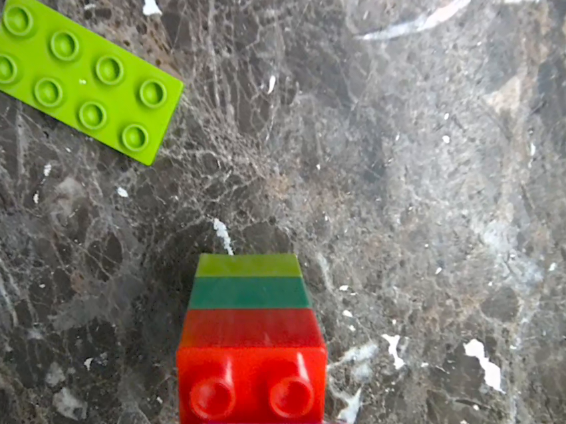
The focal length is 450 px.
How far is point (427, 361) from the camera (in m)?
0.208
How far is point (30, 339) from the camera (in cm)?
19.5
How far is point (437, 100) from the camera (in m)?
0.176
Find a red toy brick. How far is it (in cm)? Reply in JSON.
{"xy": [253, 356], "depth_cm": 9.4}
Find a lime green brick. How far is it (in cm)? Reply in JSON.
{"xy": [53, 65], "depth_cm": 15.7}
